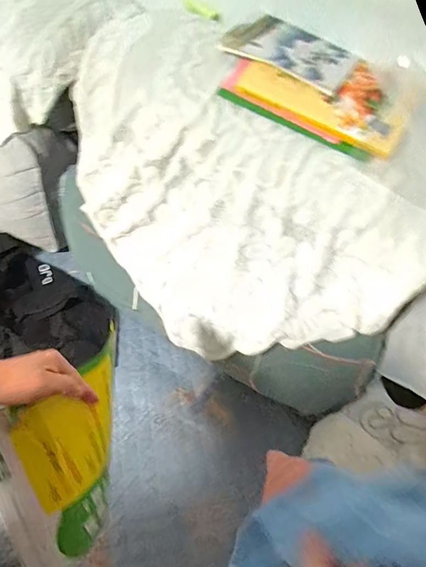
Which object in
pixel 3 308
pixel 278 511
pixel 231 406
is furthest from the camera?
pixel 3 308

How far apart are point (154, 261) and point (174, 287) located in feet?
0.210

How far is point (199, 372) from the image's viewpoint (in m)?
0.896

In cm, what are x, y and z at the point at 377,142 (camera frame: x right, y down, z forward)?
(25.0, -21.4, 60.5)

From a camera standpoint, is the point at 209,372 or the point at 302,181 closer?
the point at 302,181

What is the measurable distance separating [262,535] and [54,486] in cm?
28.0

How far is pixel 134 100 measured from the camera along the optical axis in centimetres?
70.7

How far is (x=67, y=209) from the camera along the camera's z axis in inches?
35.72

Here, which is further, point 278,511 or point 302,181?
point 302,181

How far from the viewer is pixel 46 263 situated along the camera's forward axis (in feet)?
3.417

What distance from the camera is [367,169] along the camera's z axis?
598 millimetres

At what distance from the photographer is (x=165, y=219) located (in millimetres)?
744

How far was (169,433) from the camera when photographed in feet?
2.726

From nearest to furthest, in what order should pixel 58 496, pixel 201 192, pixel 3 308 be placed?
1. pixel 58 496
2. pixel 201 192
3. pixel 3 308

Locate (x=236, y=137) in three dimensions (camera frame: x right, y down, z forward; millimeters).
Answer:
(38, -233, 638)

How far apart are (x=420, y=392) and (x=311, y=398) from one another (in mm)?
238

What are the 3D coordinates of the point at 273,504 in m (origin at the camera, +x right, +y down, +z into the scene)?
(0.085, 0.310, 0.561)

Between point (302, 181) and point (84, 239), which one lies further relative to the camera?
point (84, 239)

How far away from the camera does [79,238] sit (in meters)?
1.007

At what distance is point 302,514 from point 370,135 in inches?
21.58

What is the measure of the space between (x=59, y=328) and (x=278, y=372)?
513 millimetres

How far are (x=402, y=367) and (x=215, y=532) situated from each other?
45.4cm

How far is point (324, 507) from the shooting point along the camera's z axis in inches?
20.10
